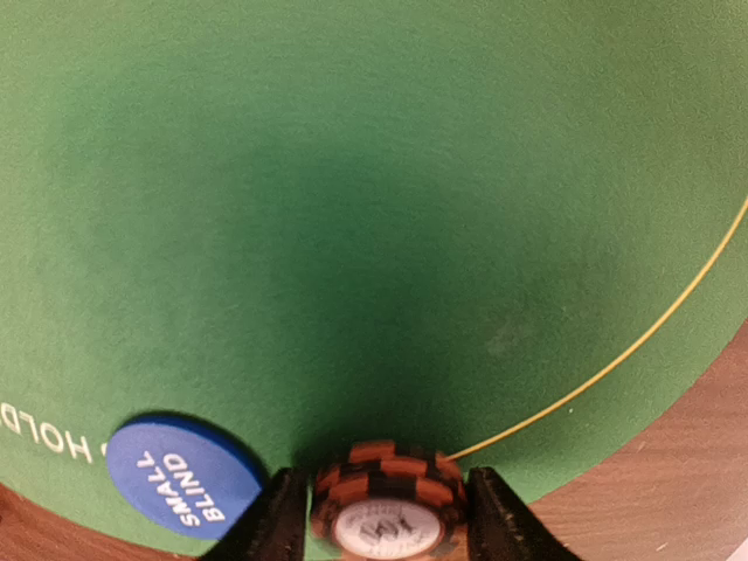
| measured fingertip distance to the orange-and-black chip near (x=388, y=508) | 18 mm |
